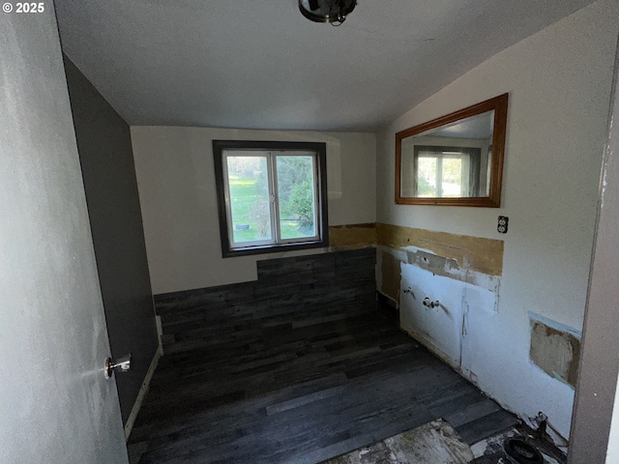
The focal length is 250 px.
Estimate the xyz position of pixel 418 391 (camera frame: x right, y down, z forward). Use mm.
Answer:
(818, 1203, 1871)

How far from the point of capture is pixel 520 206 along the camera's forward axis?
4.94 feet

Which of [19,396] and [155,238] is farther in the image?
[155,238]

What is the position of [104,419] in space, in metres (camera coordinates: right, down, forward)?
(-0.61, 0.56, 0.75)

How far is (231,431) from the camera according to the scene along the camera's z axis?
1.62 m

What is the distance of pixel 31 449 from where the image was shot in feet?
1.39

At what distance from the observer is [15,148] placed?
45 centimetres

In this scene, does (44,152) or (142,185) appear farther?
(142,185)

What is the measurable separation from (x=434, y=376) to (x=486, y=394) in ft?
1.12

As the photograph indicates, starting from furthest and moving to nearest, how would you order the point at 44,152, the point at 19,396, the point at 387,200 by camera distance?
1. the point at 387,200
2. the point at 44,152
3. the point at 19,396

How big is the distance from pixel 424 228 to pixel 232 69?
6.43 ft

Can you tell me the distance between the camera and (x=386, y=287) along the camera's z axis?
298 cm

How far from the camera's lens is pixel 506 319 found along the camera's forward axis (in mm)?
1655

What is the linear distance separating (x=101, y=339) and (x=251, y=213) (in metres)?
1.97

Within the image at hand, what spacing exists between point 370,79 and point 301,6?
792 mm

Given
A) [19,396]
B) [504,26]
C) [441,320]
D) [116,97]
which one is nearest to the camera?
[19,396]

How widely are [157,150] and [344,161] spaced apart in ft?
6.18

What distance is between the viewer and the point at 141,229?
224cm

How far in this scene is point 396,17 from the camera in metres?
1.20

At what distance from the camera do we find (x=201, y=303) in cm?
253

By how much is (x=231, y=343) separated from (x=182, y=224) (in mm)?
1320

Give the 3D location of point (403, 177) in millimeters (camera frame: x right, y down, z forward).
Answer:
(948, -549, 2502)

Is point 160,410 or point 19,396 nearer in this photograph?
point 19,396
